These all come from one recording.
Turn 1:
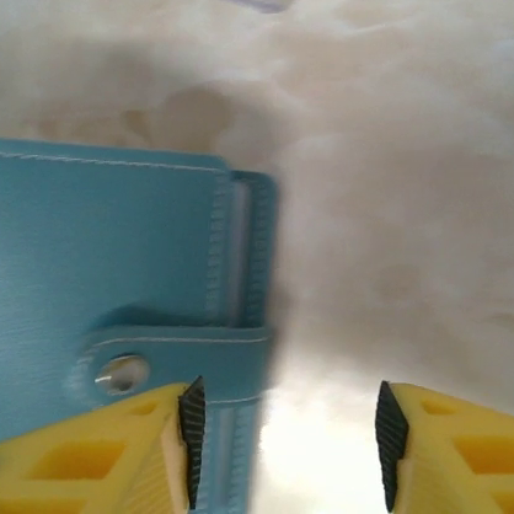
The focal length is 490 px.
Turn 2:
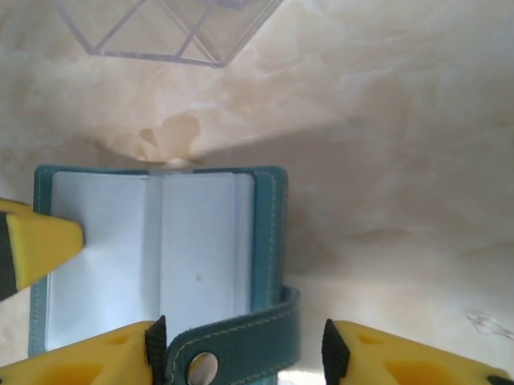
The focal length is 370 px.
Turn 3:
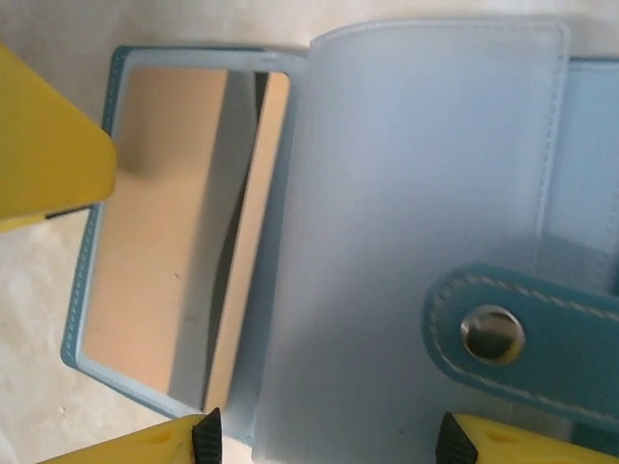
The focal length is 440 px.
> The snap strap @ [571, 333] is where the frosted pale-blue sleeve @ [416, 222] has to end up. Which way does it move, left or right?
right
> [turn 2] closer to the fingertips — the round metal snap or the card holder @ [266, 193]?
the round metal snap
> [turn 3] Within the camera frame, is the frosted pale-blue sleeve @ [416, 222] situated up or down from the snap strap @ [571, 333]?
up
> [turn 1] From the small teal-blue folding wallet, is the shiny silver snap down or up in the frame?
down
